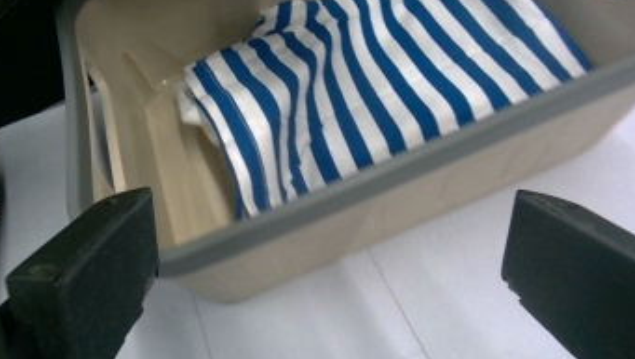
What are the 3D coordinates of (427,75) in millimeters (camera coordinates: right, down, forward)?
(61, -59, 233)

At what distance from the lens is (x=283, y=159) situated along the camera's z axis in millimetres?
201

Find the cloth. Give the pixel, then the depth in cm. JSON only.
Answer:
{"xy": [382, 73], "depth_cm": 24.3}

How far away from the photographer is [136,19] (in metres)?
0.25

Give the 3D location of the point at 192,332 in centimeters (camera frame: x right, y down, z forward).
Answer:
(-6.2, 7.6, 19.6)

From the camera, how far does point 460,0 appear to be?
0.26m

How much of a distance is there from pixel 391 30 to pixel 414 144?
9.6 centimetres

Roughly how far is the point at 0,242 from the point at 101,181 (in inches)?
5.35

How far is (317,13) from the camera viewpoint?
257mm

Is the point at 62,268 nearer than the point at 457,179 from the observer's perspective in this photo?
Yes

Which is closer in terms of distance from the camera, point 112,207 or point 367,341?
point 112,207

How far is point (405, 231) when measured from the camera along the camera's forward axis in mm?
209

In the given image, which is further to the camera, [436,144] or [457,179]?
[457,179]

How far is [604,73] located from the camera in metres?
0.14

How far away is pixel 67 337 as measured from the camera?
0.06 metres

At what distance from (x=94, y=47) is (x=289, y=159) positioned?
0.13m

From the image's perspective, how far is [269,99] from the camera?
20.2cm

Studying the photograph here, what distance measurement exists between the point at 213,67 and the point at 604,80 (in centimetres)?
17.9
